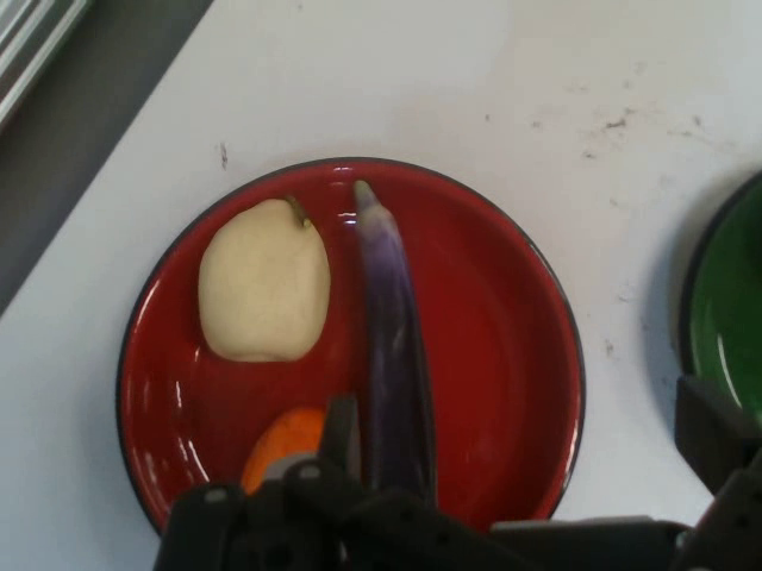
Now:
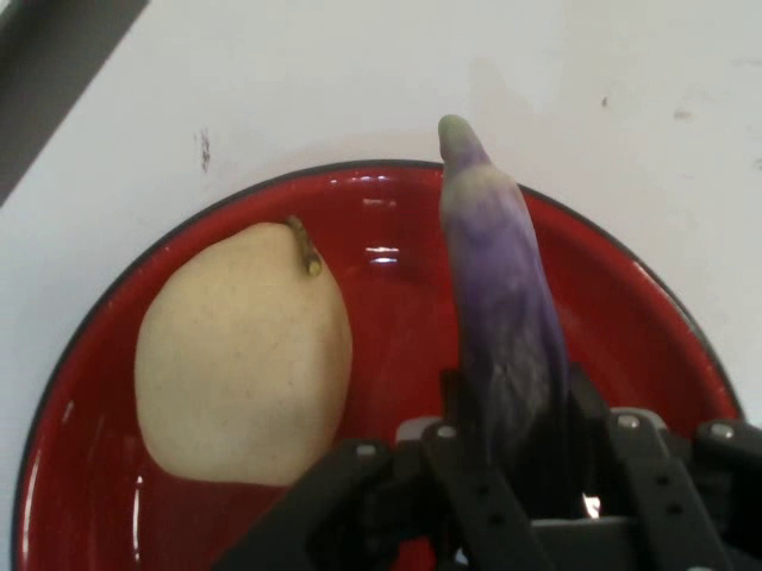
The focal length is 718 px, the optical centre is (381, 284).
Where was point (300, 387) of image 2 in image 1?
[301, 295]
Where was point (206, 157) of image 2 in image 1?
[225, 159]
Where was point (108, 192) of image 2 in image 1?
[158, 184]
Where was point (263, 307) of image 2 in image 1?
[276, 248]
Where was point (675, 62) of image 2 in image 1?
[535, 88]
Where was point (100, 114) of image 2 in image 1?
[148, 131]
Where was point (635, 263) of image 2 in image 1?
[504, 217]
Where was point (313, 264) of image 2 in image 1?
[306, 220]
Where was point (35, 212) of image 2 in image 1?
[106, 199]
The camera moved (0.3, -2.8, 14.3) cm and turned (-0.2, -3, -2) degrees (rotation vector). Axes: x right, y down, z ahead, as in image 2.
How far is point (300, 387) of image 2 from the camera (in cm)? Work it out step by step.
In image 1: (301, 295)
Lens distortion: small
Without the rotation = (301, 295) rotated by (0.2, 3, 2) degrees = (339, 290)
Shift in y = 290 - 387 = -97 px
Pixels from centre = 290 - 284 = 6 px
Depth = (focal length * move down - pixels from centre * move ahead) / shift = (718 * (-2.8) - 6 * 14.3) / (-97) = (-2010.4 - 85.8) / (-97) = -2096.2 / (-97) = 21.6 cm
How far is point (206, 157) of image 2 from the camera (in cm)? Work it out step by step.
In image 1: (225, 159)
Lens distortion: small
Without the rotation = (225, 159) rotated by (0.2, 3, 2) degrees = (268, 153)
Shift in x = 268 - 206 = 62 px
Pixels from centre = 268 - 381 = -113 px
Depth = (focal length * move right - pixels from centre * move ahead) / shift = (718 * 0.3 - (-113) * 14.3) / 62 = (215.4 - (-1615.9)) / 62 = 1831.3 / 62 = 29.5 cm
